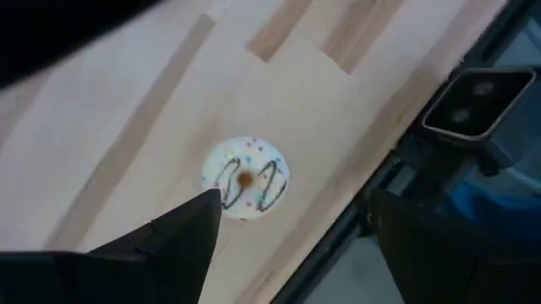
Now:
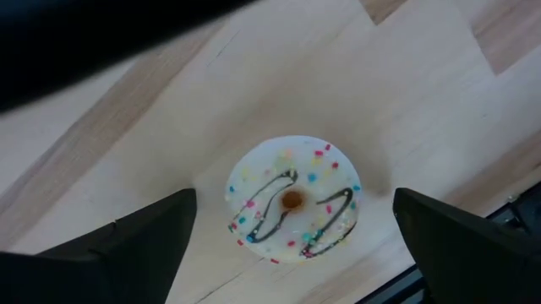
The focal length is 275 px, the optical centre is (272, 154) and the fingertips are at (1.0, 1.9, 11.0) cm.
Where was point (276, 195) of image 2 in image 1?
[232, 176]
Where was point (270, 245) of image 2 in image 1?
[237, 208]
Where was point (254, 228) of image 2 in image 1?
[223, 199]
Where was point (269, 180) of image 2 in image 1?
[223, 167]
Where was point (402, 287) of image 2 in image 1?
[345, 224]
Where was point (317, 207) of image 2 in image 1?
[259, 177]
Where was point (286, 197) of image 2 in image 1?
[238, 175]
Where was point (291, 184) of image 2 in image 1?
[237, 166]
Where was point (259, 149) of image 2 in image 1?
[214, 152]
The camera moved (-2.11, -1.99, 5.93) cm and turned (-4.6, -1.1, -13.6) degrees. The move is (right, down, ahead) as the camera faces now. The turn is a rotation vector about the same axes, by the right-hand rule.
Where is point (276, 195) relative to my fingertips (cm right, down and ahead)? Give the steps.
Match in image 1: (232, 176)
Lens distortion: small
Corrected for the turn = (232, 176) rotated by (4.6, 1.1, 13.6) degrees = (236, 145)
Parallax in y = 145 - 195 = -50 px
Pixels from centre = 145 - 154 = -9 px
Depth = (focal length · move down - pixels from centre · move ahead) / parallax = (275 · (-1.99) - (-9) · 5.93) / (-50) = (-547.25 - (-53.37)) / (-50) = -493.88 / (-50) = 9.9 cm
Right of the camera = (x - centre x) · depth / focal length = (276 - 272) · 9.9 / 275 = 0.1 cm
Down from the camera = (y - centre y) · depth / focal length = (195 - 154) · 9.9 / 275 = 1.5 cm
From the fingertips = (right, down, depth) - fingertips = (0.1, 1.5, 9.9) - (1.0, 1.9, 11.0) = (-0.9, -0.4, -1.1) cm
Would the fingertips close on that exact spot? yes
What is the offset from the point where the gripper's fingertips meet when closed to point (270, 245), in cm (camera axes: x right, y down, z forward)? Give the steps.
Match in image 1: (237, 208)
Lens distortion: small
Corrected for the turn = (237, 208) rotated by (4.6, 1.1, 13.6) degrees = (234, 177)
Parallax in y = 177 - 245 = -68 px
Pixels from centre = 177 - 154 = 23 px
Depth = (focal length · move down - pixels from centre · move ahead) / parallax = (275 · (-1.99) - 23 · 5.93) / (-68) = (-547.25 - 136.39) / (-68) = -683.64 / (-68) = 10.1 cm
Right of the camera = (x - centre x) · depth / focal length = (270 - 272) · 10.1 / 275 = -0.1 cm
Down from the camera = (y - centre y) · depth / focal length = (245 - 154) · 10.1 / 275 = 3.3 cm
From the fingertips = (right, down, depth) - fingertips = (-0.1, 3.3, 10.1) - (1.0, 1.9, 11.0) = (-1.1, 1.4, -0.9) cm
Would the fingertips close on that exact spot? yes
